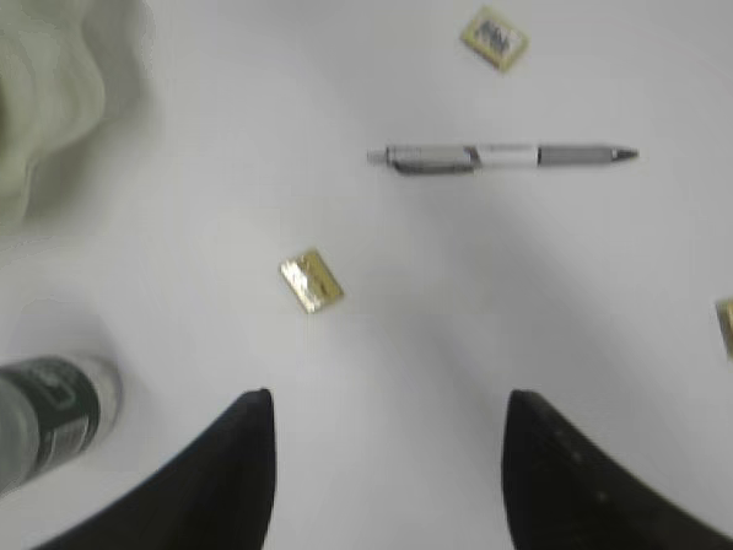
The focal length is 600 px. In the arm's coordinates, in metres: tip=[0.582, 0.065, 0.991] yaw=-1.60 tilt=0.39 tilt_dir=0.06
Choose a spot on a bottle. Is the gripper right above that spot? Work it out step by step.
Bottle: pixel (48, 408)
Going straight down, the gripper lands at: (394, 343)
Error right in the image ~ -0.153 m
Error up in the image ~ -0.024 m
Image right, in the arm's axes = (cos(yaw), sin(yaw)) = (cos(-1.60), sin(-1.60)) = (-0.029, -1.000)
Image up, in the arm's axes = (-sin(yaw), cos(yaw)) = (1.000, -0.029)
Move = error right * image right + error up * image up = -0.153 * (-0.029, -1.000) + (-0.024) * (1.000, -0.029) = (-0.020, 0.154) m
New position = tip + move = (0.582, 0.065) + (-0.020, 0.154) = (0.562, 0.219) m
Length of the move = sqrt((-0.020)**2 + 0.154**2) = 0.155 m
Lined up (within 0.02 m)? 0.155 >= 0.02, so no
